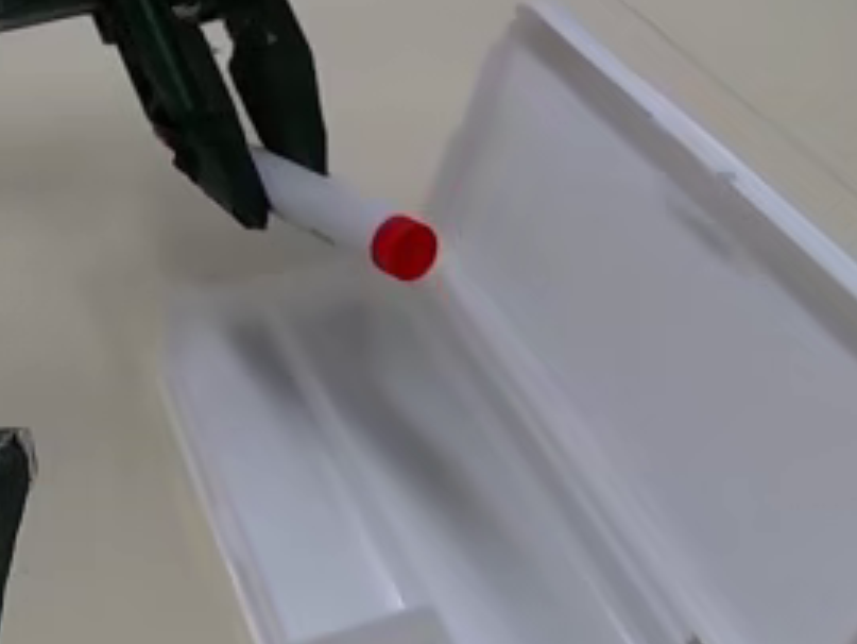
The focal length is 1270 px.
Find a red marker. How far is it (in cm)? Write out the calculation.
Location: (320, 205)
Edge pixels: (258, 174), (435, 263)
Size in the image = √((435 - 258)² + (263 - 174)²) = 198 px
Actual size ≈ 5.5 cm
Depth = focal length × actual size / size in the image = 1270 × 5.5 / 198 = 35.3 cm
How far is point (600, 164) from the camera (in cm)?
35.6
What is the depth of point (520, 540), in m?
0.342
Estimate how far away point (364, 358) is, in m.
0.399
